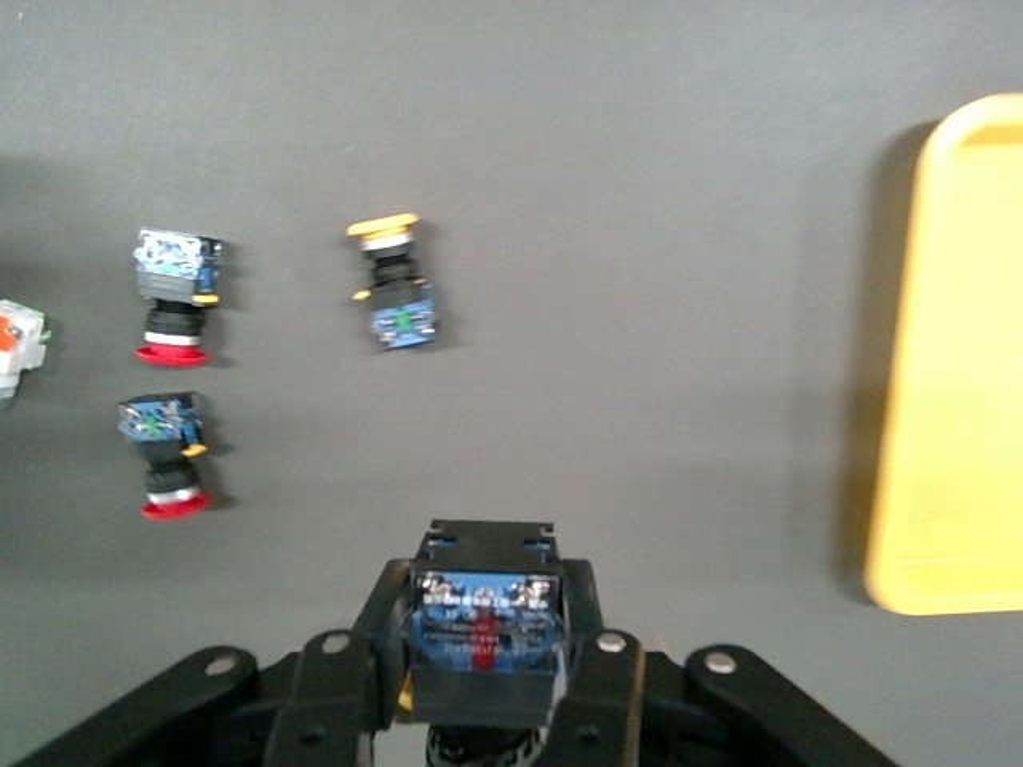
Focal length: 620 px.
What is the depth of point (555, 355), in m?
0.40
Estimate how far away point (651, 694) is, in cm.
10.8
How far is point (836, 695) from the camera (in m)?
0.47
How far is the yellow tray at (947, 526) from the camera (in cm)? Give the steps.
True span ≈ 32.1 cm
Edges: (943, 122), (943, 612)
Apparent span = 612 − 122 = 490 px
Depth = focal length × true span / apparent span = 620 × 32.1 / 490 = 40.6 cm
